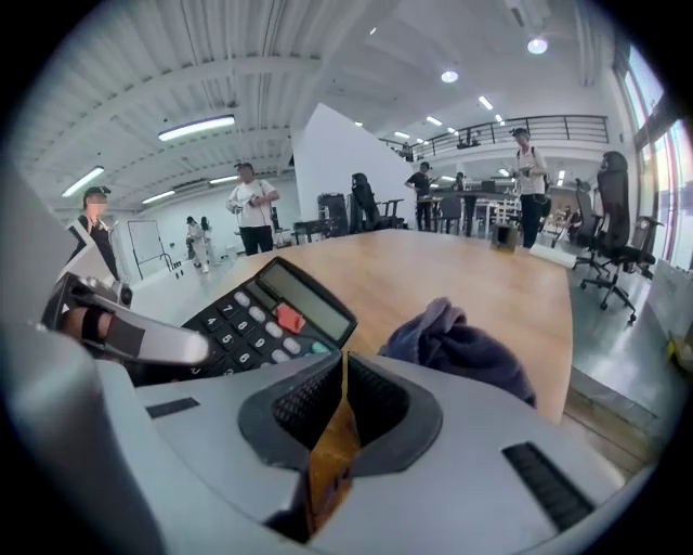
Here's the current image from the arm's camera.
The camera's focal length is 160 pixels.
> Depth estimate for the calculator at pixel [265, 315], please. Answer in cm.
Close to 13.6 cm.
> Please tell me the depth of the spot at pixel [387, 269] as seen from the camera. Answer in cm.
Roughly 38.9 cm from the viewpoint.
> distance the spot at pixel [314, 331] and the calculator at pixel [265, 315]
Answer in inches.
That's roughly 1.8 in.
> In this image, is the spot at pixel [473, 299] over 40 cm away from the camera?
No.
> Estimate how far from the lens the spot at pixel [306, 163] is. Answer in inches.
Maybe 112.2 in.
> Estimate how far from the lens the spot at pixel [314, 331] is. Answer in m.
It's about 0.145 m away.
